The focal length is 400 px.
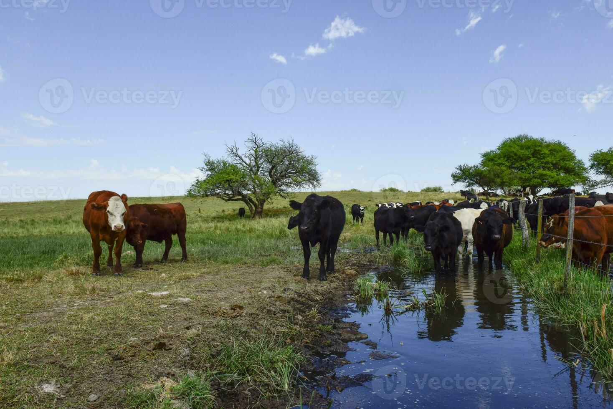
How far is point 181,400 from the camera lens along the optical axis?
3729 millimetres

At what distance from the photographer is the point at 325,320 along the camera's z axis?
6641 mm

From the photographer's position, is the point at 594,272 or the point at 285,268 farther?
the point at 285,268

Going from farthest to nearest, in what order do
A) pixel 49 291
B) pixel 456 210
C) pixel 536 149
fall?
pixel 536 149 → pixel 456 210 → pixel 49 291

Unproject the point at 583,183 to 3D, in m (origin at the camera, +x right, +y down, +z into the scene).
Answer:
(40.83, -3.05, 58.75)

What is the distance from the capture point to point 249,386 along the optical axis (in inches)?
168

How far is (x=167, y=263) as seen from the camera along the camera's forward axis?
11.6 metres

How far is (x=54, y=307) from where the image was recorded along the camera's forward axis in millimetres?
6398

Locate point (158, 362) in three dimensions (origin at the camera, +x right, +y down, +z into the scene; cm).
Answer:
(-162, 173, 436)

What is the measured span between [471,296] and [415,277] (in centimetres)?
218

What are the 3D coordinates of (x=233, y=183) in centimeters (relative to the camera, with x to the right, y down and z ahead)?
(-714, -207, 3906)

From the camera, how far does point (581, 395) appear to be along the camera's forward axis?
4.16m

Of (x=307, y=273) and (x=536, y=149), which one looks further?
(x=536, y=149)

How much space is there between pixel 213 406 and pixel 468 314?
4.90 metres

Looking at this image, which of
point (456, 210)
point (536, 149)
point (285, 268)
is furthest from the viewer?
point (536, 149)

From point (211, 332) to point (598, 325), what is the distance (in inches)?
208

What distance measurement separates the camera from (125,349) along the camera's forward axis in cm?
466

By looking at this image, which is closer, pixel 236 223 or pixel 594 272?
pixel 594 272

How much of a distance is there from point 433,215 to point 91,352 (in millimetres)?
8930

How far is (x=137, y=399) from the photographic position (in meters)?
3.69

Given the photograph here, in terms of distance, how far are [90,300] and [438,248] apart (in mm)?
7856

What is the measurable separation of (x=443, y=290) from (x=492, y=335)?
8.80 ft

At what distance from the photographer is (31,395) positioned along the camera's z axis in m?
3.68
